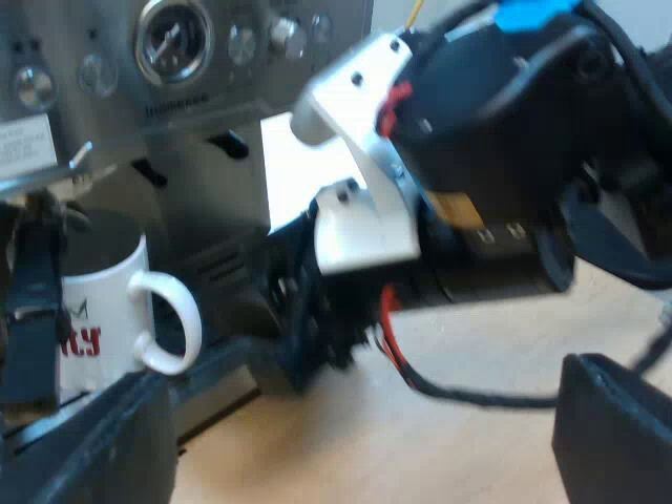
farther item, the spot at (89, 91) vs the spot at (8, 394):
The spot at (89, 91)
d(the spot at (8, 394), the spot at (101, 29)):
0.164m
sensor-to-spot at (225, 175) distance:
0.535m
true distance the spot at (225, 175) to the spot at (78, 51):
0.248m
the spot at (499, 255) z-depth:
0.250m
